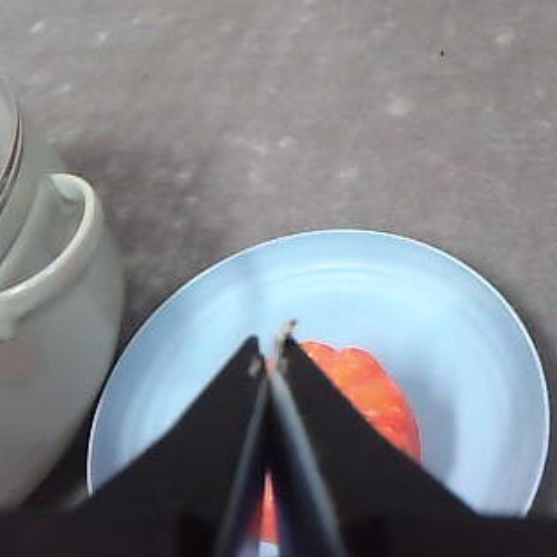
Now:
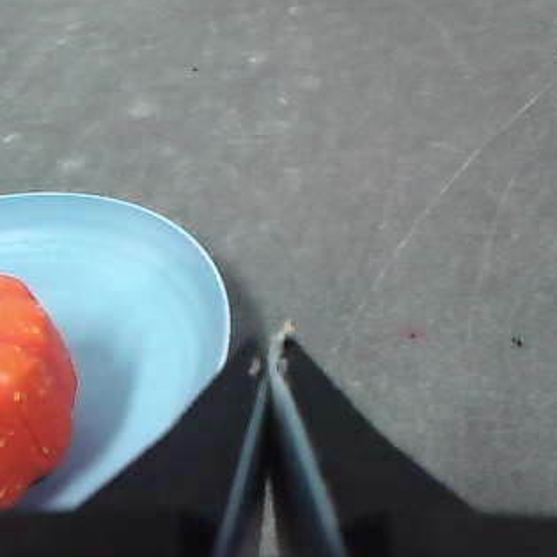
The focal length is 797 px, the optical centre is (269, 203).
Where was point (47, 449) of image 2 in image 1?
hidden
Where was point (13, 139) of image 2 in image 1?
[287, 144]
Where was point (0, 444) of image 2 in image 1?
hidden
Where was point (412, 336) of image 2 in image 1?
out of view
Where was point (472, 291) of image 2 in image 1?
out of view
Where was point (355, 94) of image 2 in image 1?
out of view
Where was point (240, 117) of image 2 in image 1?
[499, 116]
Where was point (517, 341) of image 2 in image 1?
out of view
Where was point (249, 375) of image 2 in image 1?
on the gripper
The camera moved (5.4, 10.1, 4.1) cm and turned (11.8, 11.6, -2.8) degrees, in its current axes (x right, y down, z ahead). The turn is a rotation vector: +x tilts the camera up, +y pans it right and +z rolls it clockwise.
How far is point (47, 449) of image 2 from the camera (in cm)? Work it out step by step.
Match in image 1: hidden, so can't triangulate
Depth by eye: about 24.2 cm
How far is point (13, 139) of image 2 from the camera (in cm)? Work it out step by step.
Match in image 1: (287, 144)
Lens distortion: small
With the camera's turn undone = (287, 144) rotated by (-11.8, -11.6, 2.8) degrees = (122, 307)
Parallax in y = 307 - 139 = 168 px
Pixels from centre = 307 - 203 = 104 px
Depth = (focal length * move down - pixels from centre * move ahead) / parallax = (797 * 10.1 - 104 * 4.1) / 168 = (8049.7 - 426.4) / 168 = 7623.3 / 168 = 45.4 cm
